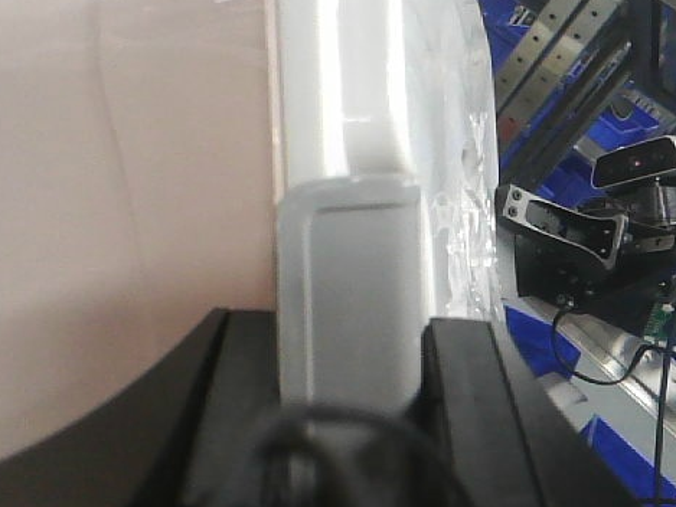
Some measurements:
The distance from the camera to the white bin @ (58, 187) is 0.138 m.
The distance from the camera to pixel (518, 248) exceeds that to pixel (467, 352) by 0.339 m.
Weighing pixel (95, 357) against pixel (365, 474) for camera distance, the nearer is pixel (365, 474).
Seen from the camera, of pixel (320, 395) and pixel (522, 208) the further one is pixel (522, 208).
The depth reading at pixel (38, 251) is 0.139 m.
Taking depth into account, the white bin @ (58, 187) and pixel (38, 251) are 0.013 m apart.
